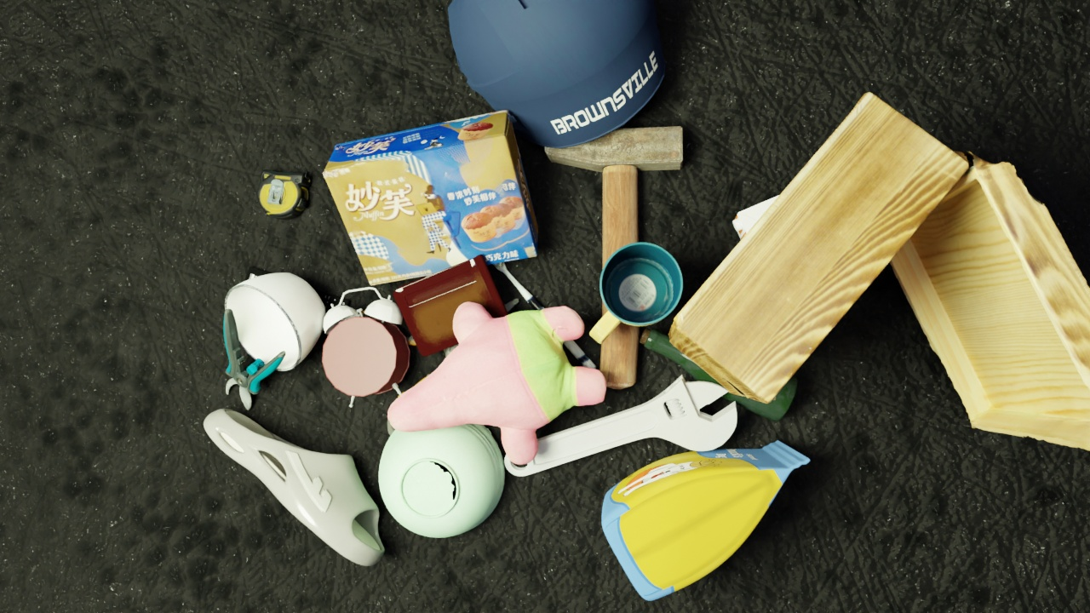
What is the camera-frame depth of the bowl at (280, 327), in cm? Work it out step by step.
Edges: (224, 308), (325, 308)
Physical size across the view: about 12.0 cm
Size in the image = 325 - 224 = 101 px
Focal length: about 780 px
Distance = focal length * physical size / size in the image = 780 * 12.0 / 101 = 92.7 cm
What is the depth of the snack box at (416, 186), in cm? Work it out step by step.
Edges: (340, 218), (526, 178)
Physical size across the view: about 21.4 cm
Size in the image = sqrt((526 - 340)^2 + (218 - 178)^2) = 190 px
Distance = focal length * physical size / size in the image = 780 * 21.4 / 190 = 87.9 cm
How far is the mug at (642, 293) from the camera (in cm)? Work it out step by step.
Edges: (666, 250), (598, 343)
Physical size across the view: about 12.2 cm
Size in the image = sqrt((666 - 598)^2 + (343 - 250)^2) = 115 px
Distance = focal length * physical size / size in the image = 780 * 12.2 / 115 = 82.7 cm
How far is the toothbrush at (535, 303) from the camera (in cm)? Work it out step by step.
Edges: (496, 264), (592, 368)
Physical size across the view: about 16.7 cm
Size in the image = sqrt((592 - 496)^2 + (368 - 264)^2) = 142 px
Distance = focal length * physical size / size in the image = 780 * 16.7 / 142 = 91.7 cm
